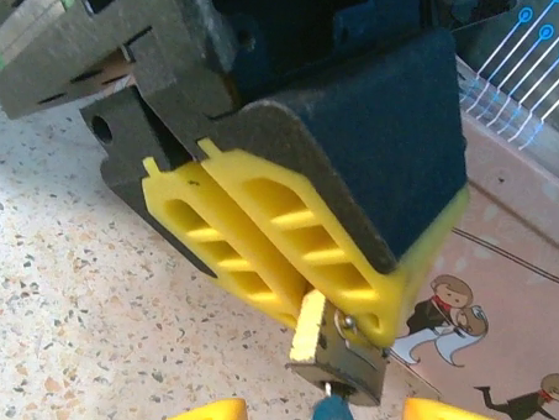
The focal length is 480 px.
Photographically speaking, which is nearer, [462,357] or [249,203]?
[249,203]

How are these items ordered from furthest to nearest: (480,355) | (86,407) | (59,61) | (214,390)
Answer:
1. (480,355)
2. (214,390)
3. (86,407)
4. (59,61)

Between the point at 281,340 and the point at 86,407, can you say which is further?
the point at 281,340

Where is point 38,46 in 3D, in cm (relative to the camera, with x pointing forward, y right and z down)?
(9.1, -4.2, -2.9)

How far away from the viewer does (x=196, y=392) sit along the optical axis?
0.561 ft

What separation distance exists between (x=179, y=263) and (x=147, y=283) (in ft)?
0.060

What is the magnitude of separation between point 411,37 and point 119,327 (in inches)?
5.46

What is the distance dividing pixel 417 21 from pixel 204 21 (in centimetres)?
6.1

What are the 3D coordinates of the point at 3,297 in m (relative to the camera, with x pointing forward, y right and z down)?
(0.168, -0.093, 0.030)

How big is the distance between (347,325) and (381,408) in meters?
0.115

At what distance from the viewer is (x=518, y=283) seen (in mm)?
182

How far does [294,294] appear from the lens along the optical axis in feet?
0.362

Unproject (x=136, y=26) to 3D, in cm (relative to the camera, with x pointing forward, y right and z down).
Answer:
(7.3, -2.1, -2.6)

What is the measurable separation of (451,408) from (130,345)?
0.126 m

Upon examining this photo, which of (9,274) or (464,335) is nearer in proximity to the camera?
(9,274)

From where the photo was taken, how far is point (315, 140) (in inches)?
2.76

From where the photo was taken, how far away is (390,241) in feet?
0.271

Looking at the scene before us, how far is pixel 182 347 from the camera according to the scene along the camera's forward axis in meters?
0.181

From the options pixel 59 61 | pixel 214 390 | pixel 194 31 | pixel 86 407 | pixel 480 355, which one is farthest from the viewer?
pixel 480 355

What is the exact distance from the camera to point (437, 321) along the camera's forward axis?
20.6cm

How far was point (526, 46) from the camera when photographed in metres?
0.612

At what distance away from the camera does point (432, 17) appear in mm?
148

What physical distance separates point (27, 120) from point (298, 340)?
0.187m
